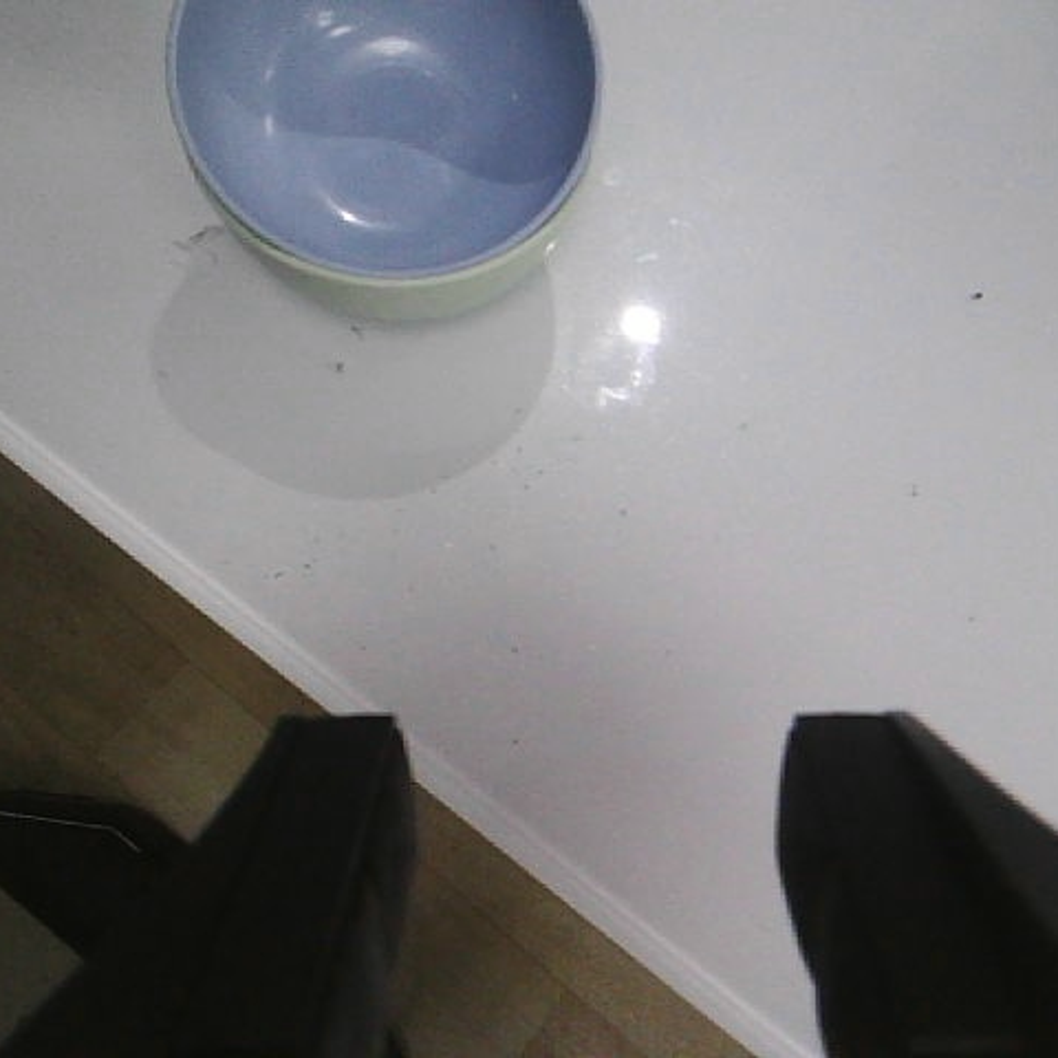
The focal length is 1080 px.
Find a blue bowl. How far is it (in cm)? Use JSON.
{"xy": [389, 142], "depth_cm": 39.9}
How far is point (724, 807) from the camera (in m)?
0.339
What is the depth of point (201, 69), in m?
0.352
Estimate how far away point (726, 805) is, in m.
0.339
